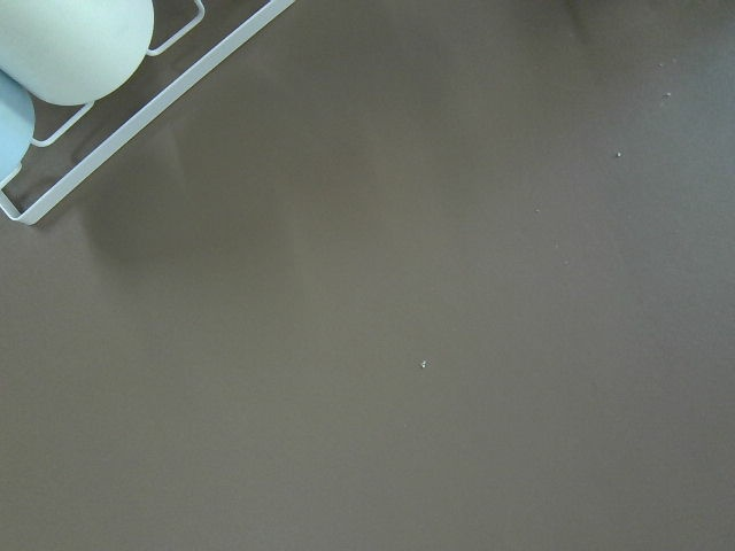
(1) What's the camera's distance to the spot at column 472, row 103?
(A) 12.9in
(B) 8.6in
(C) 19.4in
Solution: A
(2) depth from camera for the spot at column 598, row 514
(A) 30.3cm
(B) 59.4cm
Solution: A
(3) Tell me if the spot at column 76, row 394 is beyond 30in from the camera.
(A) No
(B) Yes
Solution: A
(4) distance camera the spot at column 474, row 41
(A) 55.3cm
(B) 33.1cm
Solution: B
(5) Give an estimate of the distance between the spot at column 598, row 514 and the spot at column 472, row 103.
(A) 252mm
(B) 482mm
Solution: A
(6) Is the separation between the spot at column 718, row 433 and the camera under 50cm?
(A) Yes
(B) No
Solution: A
